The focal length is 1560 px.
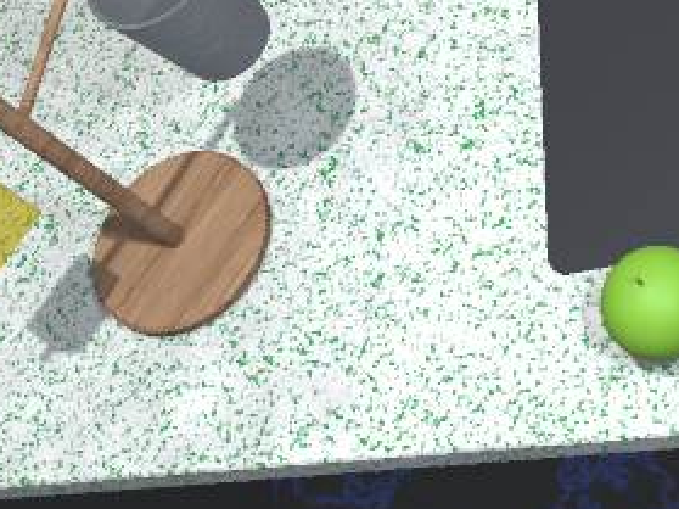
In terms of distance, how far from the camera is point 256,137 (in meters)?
1.186

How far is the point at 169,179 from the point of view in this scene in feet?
3.904

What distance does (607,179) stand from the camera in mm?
1030

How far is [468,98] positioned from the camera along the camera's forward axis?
1.110 m

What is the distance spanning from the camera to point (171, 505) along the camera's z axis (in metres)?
1.834

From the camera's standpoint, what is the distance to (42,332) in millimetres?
1206

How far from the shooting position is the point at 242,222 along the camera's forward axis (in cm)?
114.2
